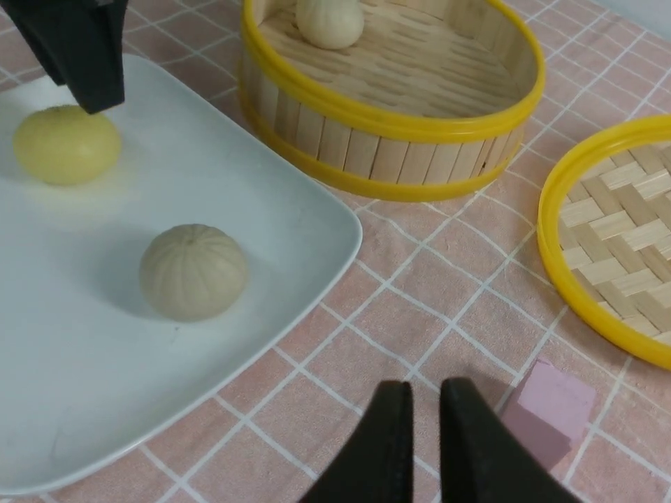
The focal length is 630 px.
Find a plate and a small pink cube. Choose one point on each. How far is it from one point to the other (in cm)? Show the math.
Plate: at (73, 374), depth ≈ 30.5 cm
Small pink cube: at (548, 407), depth ≈ 31.2 cm
Difference across the image ≈ 23.0 cm
Depth difference = 31.2 - 30.5 = 0.7 cm
Distance = sqrt(difference across the image^2 + depth difference^2) = sqrt(23.0^2 + 0.7^2) = 23.0 cm
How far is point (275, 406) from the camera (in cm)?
31.9
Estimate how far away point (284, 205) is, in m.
0.399
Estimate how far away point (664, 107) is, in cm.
59.8
